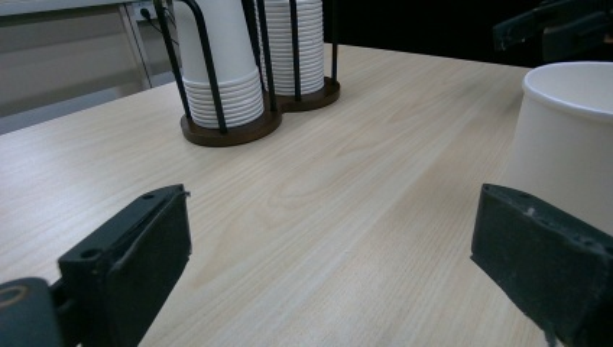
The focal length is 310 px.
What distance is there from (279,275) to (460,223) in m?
0.12

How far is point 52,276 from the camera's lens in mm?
178

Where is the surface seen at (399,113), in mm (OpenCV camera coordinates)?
(104, -65, 343)

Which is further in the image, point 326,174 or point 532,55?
point 532,55

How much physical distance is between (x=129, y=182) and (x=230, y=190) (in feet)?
0.29

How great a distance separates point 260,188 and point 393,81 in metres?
0.28

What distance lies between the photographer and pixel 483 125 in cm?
31.3

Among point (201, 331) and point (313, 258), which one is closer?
point (201, 331)

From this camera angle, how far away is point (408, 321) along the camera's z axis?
0.489ft

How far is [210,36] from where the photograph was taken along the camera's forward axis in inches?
10.36

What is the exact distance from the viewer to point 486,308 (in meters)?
0.15

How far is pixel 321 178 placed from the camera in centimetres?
24.9

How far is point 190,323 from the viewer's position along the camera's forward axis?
15.3 centimetres

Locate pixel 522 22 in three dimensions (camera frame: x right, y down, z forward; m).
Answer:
(0.215, -0.149, 0.307)

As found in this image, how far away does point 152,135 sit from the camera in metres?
0.33

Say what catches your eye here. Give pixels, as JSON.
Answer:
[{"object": "cup", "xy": [570, 136]}]

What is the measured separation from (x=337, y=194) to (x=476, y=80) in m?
0.31

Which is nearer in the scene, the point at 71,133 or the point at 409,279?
the point at 409,279
